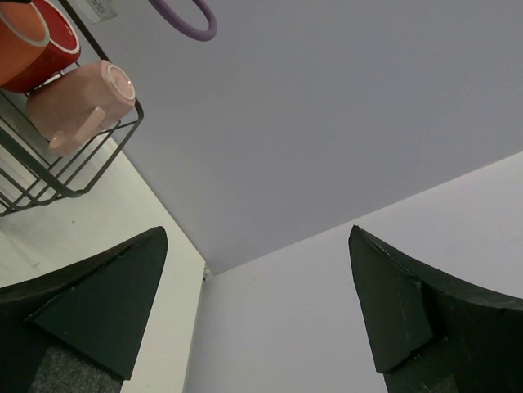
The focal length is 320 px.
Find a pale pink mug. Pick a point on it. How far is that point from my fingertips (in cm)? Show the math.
Where the fingertips would meet: at (256, 235), depth ≈ 14.9 cm
Pale pink mug: at (80, 104), depth ≈ 38.2 cm
Forward = object depth - fingertip depth = 38.2 - 14.9 = 23.3 cm
Right of the fingertips ≈ -22.0 cm
Down from the fingertips ≈ -12.7 cm
Straight-line distance = √(forward² + right² + down²) = √(23.3² + (-22.0)² + (-12.7)²) = 34.5 cm
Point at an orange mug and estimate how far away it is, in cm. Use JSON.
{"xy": [24, 32], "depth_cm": 29.1}
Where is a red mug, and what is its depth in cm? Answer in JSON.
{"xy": [60, 53], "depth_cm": 36.4}
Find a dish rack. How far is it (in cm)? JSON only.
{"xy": [22, 157], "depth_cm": 25.7}
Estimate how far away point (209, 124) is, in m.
0.585
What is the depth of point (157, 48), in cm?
52.0
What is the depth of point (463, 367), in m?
0.064
